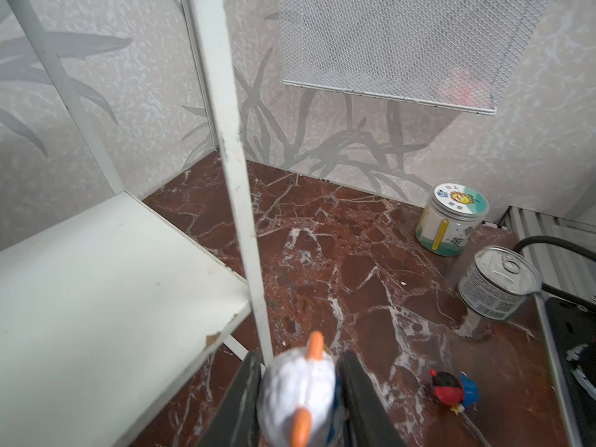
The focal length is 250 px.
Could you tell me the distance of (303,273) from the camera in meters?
0.399

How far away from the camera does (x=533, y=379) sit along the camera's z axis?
290mm

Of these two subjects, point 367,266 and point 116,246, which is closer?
point 116,246

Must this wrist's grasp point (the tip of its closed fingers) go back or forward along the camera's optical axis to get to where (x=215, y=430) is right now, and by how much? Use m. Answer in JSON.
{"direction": "back", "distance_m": 0.034}

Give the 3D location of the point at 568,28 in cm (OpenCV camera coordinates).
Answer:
(38.4, -25.9, 34.5)

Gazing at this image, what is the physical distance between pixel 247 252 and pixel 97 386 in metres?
0.108

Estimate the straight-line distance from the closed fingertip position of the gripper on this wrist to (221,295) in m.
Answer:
0.103

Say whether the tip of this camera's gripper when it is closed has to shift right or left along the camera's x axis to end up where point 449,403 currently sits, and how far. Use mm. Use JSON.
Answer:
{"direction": "right", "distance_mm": 159}

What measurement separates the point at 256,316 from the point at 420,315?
0.263 meters

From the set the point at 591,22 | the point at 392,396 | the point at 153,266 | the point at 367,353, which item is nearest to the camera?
the point at 153,266

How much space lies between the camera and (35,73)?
0.377 metres

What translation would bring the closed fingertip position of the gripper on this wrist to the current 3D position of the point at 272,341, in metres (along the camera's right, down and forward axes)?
(-0.034, 0.091, 0.230)

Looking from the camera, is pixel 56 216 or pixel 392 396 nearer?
pixel 392 396

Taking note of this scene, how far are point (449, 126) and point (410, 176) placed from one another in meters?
0.120

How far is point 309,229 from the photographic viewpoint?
1.536 feet

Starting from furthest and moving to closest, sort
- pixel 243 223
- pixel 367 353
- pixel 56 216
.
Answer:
pixel 56 216
pixel 367 353
pixel 243 223

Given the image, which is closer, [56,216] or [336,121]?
[56,216]

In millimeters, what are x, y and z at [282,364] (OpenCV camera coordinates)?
(-5, 45, 86)

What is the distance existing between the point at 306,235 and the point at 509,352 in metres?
0.319

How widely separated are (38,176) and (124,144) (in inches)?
5.76

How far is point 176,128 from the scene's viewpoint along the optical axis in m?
0.611

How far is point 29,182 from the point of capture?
401mm

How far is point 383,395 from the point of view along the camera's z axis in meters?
0.281

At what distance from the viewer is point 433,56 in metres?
0.422

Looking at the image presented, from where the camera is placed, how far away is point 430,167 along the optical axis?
0.535 m

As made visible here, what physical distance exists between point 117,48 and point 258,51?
0.867 feet

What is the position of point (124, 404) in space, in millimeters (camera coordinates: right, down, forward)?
(-93, 91, 137)
